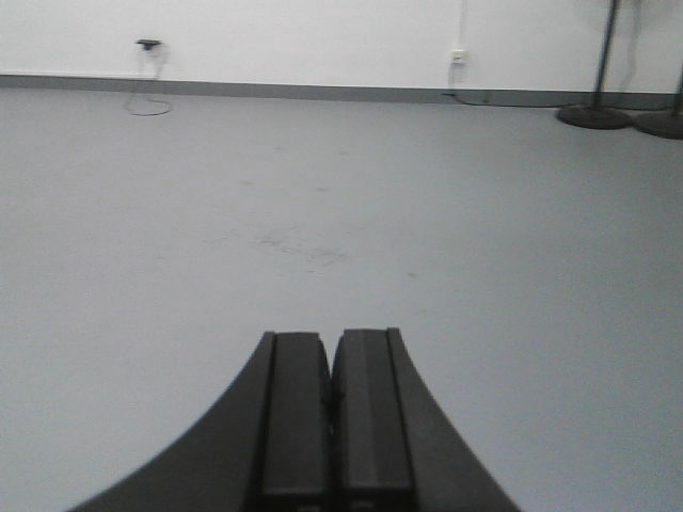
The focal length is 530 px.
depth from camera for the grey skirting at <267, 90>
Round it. Close to 144in.
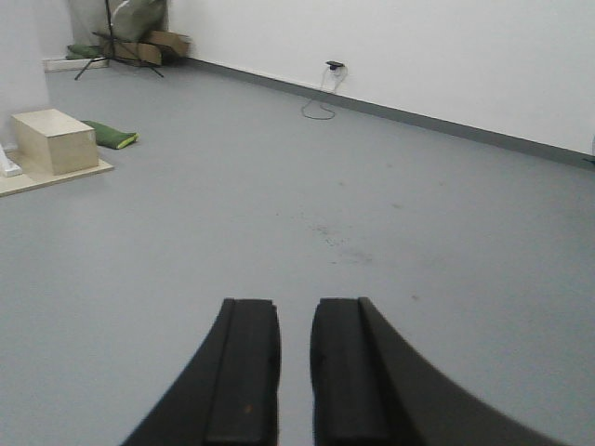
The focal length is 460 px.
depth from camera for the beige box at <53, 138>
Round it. Close to 90in.
